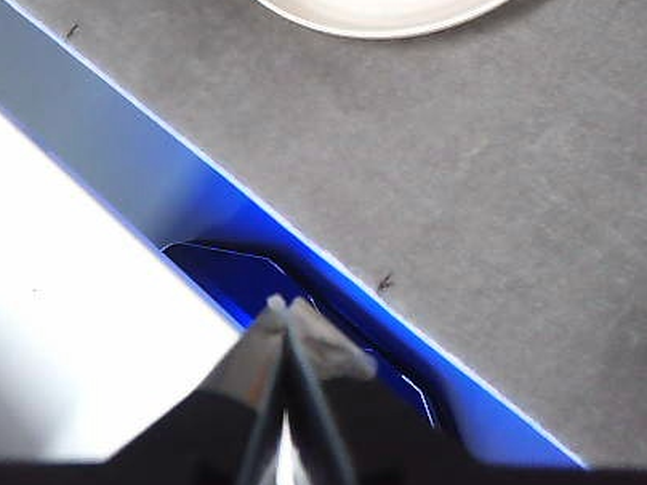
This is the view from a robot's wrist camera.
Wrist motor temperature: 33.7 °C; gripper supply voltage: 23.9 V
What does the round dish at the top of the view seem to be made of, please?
Possibly ceramic or plastic
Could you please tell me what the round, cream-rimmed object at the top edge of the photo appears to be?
It appears to be a plate or shallow dish, only partly in view.
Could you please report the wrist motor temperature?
The wrist motor temperature is 33.7 °C.
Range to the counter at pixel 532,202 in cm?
31.8 centimeters
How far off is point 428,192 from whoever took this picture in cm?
32.8 centimeters
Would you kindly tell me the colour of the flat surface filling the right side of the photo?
The surface on the right is grey.
